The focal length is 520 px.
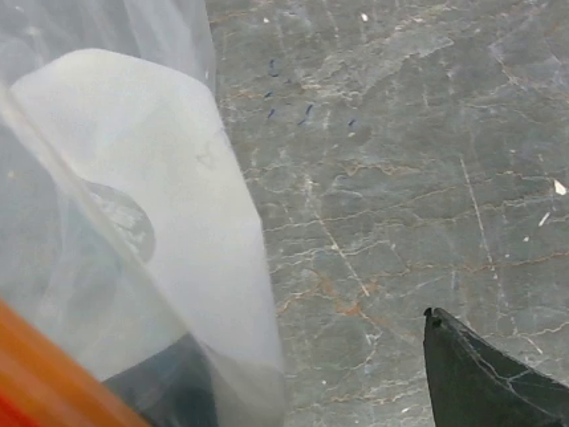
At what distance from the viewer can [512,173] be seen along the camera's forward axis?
0.26m

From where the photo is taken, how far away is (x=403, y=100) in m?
0.30

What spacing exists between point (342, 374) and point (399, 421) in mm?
41

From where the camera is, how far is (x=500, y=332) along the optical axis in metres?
0.25

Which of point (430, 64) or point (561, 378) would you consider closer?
point (561, 378)

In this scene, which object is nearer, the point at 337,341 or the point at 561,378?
the point at 561,378

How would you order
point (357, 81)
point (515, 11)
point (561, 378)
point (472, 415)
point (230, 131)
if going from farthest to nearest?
1. point (230, 131)
2. point (357, 81)
3. point (515, 11)
4. point (561, 378)
5. point (472, 415)

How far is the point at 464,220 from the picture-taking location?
271 mm

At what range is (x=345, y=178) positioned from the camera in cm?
31.1

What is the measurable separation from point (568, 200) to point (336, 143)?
0.14m

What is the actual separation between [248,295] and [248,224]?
4.6 centimetres

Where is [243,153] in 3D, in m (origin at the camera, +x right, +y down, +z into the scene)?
(-0.026, -0.039, 0.352)

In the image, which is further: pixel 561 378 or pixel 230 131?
pixel 230 131

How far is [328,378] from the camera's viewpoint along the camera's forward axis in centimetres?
29.3

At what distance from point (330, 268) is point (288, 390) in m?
0.08

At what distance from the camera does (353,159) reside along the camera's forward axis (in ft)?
1.02

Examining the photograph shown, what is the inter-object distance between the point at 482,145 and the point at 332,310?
12.5 centimetres

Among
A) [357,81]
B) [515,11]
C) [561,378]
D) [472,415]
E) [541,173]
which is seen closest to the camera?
[472,415]

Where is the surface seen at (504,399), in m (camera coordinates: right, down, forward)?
(0.035, 0.030, 0.077)

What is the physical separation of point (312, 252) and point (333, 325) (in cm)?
4.6

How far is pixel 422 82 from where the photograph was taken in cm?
29.8

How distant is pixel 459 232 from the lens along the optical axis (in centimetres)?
27.1

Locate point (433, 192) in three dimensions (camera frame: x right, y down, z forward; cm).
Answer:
(8.3, -1.1, 28.3)
